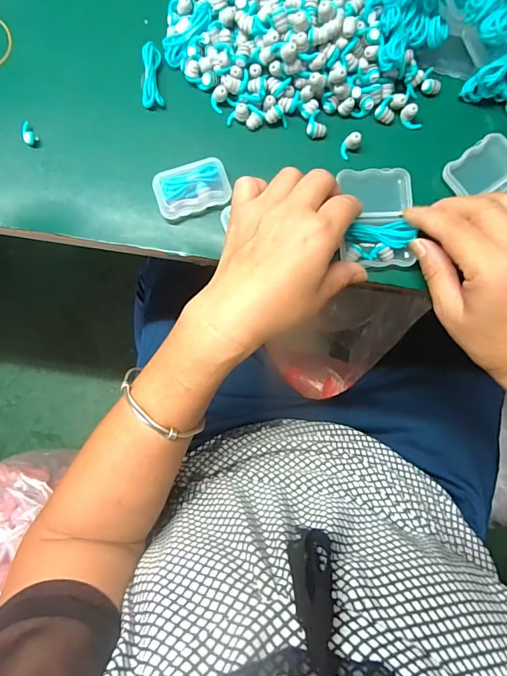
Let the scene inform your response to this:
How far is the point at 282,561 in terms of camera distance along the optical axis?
25.7 cm

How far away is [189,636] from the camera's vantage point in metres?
0.22

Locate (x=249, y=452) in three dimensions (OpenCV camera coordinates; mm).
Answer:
(-5, 101, 373)

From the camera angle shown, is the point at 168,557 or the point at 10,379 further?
the point at 10,379

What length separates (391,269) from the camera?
31.1 cm

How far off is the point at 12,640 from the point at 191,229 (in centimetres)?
26.3

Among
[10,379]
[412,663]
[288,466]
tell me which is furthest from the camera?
[10,379]

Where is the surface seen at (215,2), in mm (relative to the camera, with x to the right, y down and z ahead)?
(-30, -262, 297)

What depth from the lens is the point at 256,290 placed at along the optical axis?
0.24 meters

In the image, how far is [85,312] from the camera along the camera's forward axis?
1.01 meters

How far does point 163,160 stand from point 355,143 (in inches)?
5.86

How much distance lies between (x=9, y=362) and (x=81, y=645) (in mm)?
940

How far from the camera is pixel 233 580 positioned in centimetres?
24.6

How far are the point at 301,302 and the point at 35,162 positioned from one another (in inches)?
9.32

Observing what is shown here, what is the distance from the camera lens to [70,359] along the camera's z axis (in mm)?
1004

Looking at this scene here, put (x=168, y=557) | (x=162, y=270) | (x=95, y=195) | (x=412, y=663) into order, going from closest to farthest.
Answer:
(x=412, y=663)
(x=168, y=557)
(x=95, y=195)
(x=162, y=270)

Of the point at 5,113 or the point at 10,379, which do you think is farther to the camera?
the point at 10,379

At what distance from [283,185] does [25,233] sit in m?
0.20

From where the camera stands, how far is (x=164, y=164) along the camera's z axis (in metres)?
0.31

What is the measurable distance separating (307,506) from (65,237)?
272 mm

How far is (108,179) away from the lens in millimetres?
301

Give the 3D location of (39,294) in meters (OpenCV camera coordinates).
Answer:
(-0.549, -0.113, 0.996)

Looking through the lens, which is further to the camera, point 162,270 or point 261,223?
point 162,270
